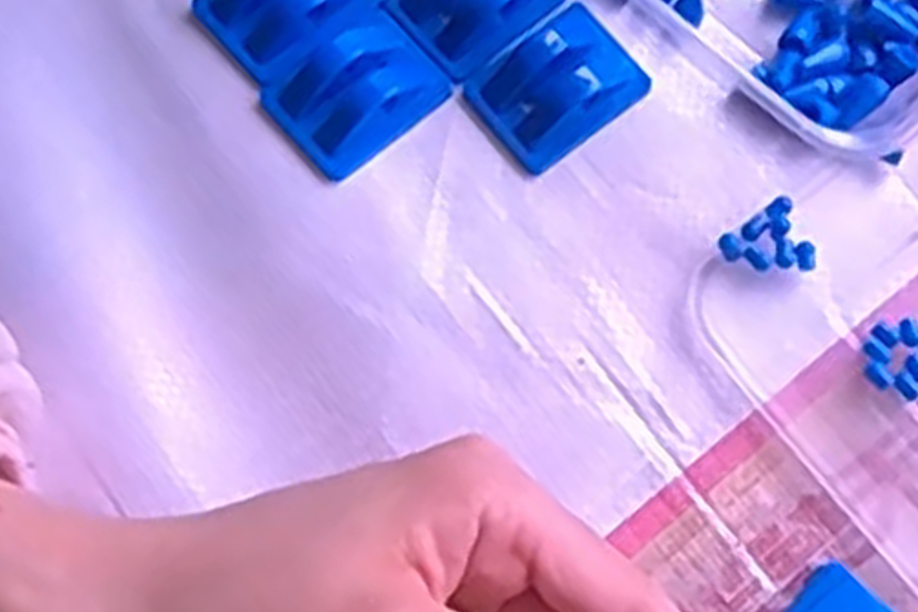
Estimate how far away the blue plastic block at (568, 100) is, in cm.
37.4
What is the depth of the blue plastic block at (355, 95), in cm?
37.0
